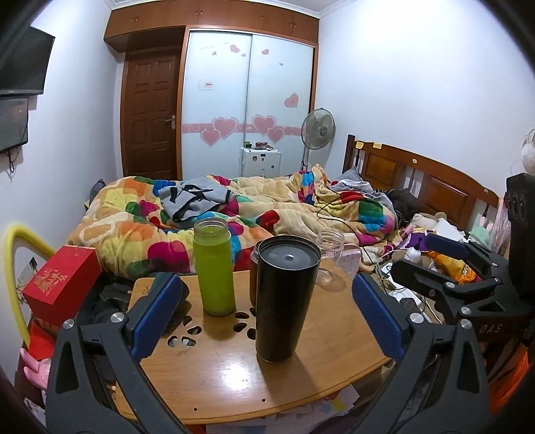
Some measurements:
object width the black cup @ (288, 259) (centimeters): 5.8
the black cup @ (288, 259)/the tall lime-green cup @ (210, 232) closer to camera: black cup
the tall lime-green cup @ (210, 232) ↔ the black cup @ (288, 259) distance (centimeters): 13.7
